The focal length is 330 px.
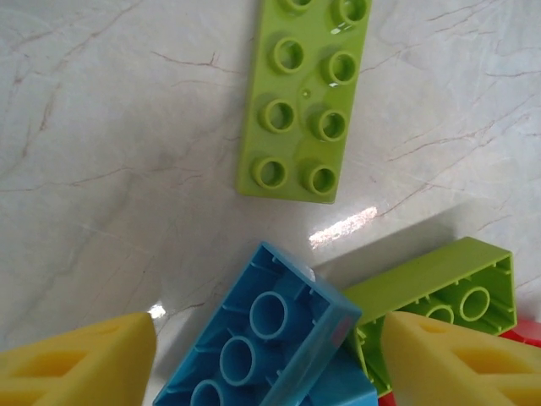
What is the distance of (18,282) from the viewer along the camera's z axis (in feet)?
0.31

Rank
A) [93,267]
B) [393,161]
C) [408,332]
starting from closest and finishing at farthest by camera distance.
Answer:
[408,332] < [93,267] < [393,161]

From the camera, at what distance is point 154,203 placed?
0.327 ft

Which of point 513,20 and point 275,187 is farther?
point 513,20

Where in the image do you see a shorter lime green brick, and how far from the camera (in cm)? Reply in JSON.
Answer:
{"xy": [435, 288], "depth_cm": 10.7}

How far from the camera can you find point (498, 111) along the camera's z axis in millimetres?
128

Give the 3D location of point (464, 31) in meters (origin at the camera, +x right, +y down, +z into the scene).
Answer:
(0.070, -0.061, 0.116)

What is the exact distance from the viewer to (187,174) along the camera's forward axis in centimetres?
10.1

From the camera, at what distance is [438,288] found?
0.11 metres

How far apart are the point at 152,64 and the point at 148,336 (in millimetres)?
75

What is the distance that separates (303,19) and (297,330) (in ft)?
0.28

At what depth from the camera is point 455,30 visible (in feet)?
0.38

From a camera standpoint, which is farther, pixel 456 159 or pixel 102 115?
pixel 456 159

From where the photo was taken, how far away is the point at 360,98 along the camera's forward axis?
0.363 feet

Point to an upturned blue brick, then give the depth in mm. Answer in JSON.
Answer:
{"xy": [270, 337], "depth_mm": 90}

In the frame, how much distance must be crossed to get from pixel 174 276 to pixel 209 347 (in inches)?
0.97

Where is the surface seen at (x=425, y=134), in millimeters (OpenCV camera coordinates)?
(59, -26, 121)

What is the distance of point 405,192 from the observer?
12.4 cm

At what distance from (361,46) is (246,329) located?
91 mm
